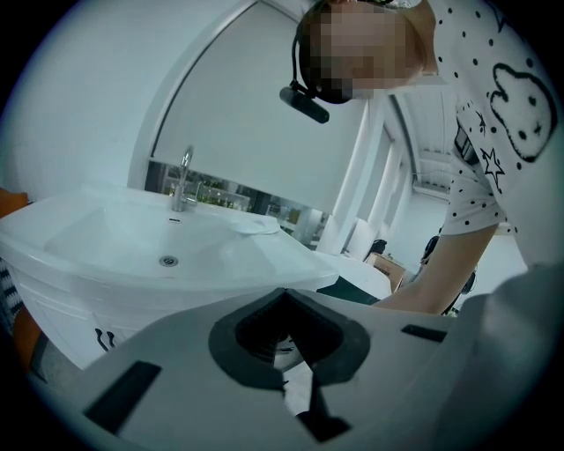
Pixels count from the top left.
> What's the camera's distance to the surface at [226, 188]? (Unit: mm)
1017 millimeters.
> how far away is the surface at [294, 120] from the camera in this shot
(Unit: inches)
The depth is 31.5 inches.
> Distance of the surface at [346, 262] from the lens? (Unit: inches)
It's 50.5 inches away.
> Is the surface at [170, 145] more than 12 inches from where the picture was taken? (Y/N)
Y
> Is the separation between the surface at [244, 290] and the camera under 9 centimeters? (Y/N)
N
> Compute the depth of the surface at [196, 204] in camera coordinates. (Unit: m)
Roughly 0.486 meters.
